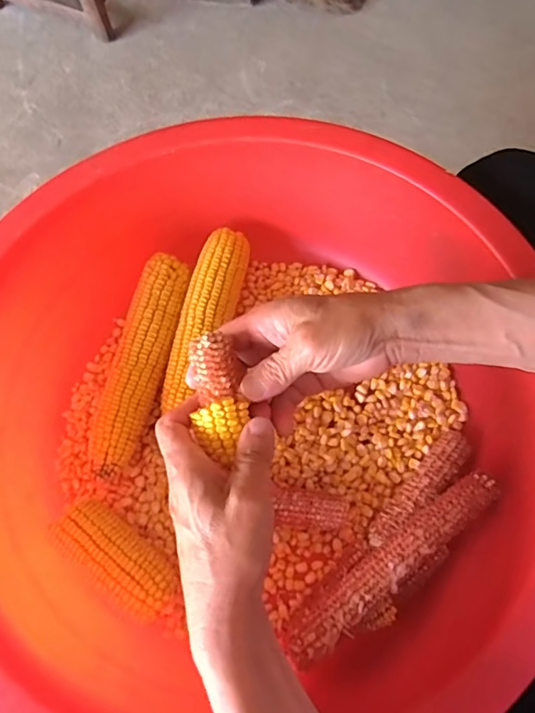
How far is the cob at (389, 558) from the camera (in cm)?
39.2
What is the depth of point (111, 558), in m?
0.407
